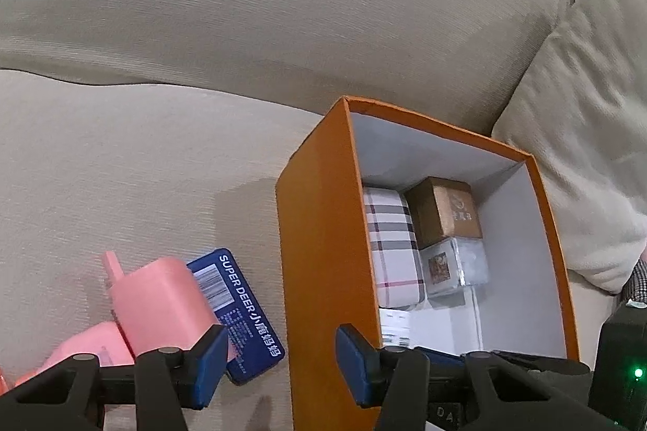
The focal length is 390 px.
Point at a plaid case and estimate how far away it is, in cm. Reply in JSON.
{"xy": [400, 287], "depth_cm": 29.1}
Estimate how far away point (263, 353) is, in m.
0.24
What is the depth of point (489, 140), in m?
0.26
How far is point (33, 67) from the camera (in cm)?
28.6
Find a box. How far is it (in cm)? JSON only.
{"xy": [441, 206], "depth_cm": 30.6}
